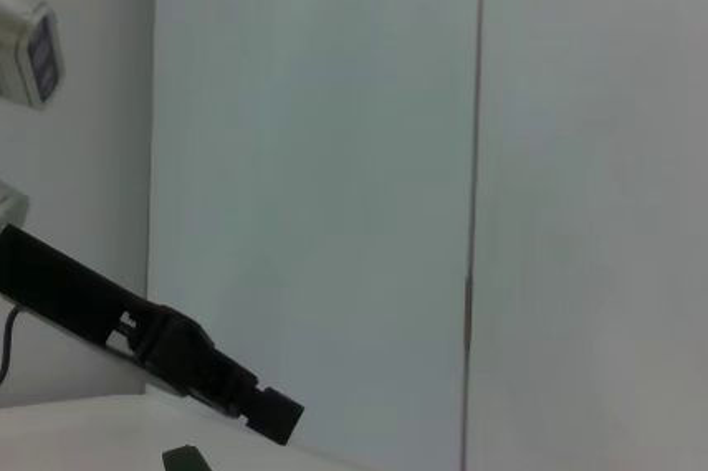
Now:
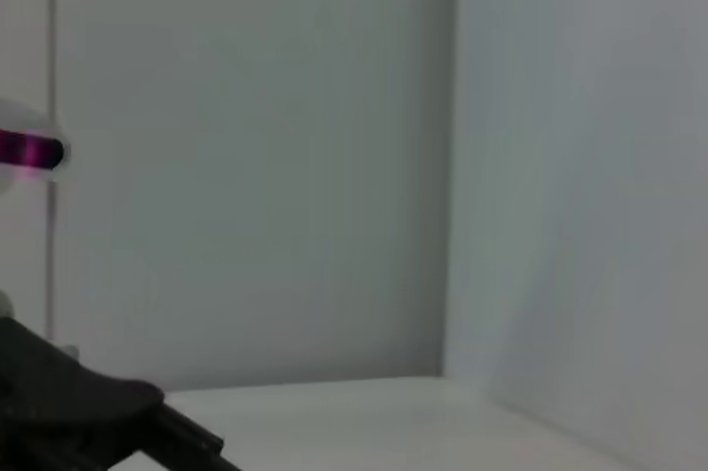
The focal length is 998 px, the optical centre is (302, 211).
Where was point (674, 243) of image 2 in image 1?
[357, 241]
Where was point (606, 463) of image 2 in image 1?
[305, 457]
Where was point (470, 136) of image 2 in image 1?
[166, 153]
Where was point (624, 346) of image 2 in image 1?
[317, 343]
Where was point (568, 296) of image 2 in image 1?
[265, 301]
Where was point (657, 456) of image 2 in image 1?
[350, 444]
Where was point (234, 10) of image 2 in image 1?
out of view
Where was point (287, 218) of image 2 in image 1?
out of view
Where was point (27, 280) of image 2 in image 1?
out of view
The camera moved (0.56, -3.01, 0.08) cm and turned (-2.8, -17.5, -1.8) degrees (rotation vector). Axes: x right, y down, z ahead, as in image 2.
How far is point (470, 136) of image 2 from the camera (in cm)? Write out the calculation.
In image 1: (166, 153)
Lens distortion: small
Corrected for the turn = (166, 153) rotated by (2.8, 17.5, 1.8) degrees = (476, 104)
Shift in y = 104 - 136 = -32 px
Pixels from centre = 104 - 211 = -107 px
Depth = (focal length * move down - pixels from centre * move ahead) / shift = (998 * (-3.01) - (-107) * 0.08) / (-32) = (-3003.98 - (-8.56)) / (-32) = -2995.42 / (-32) = 93.6 cm
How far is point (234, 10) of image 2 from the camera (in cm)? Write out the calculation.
In image 1: out of view, so can't triangulate
Depth ≈ 86.1 cm
